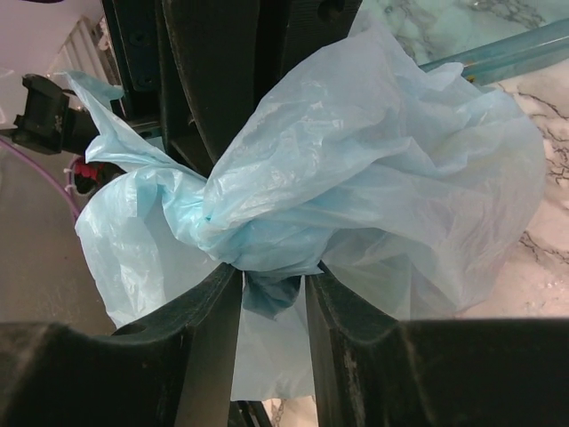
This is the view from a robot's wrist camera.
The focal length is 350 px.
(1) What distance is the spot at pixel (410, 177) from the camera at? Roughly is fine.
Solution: 5 inches
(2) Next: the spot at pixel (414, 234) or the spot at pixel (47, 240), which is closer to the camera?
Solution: The spot at pixel (414, 234)
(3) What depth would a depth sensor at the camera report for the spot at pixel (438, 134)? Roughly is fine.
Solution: 6 inches
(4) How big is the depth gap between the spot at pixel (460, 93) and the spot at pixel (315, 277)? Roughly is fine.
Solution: 2 inches
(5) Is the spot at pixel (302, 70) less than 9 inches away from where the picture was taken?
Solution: Yes
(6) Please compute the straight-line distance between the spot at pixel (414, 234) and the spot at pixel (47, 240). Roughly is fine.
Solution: 26 inches
